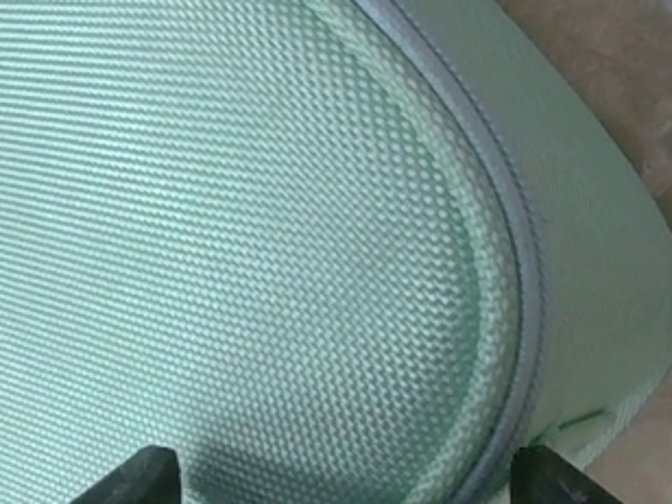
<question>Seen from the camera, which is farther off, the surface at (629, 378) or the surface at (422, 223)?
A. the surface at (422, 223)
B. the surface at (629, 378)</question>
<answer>B</answer>
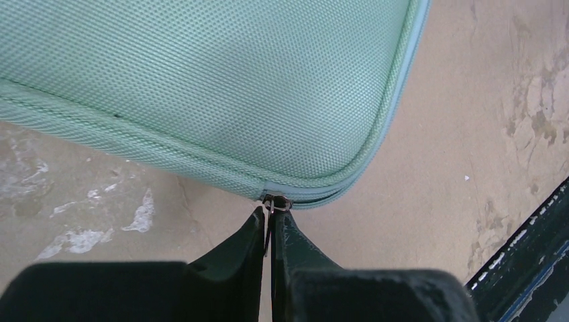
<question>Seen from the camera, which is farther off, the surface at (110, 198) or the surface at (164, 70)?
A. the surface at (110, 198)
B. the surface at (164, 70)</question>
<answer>A</answer>
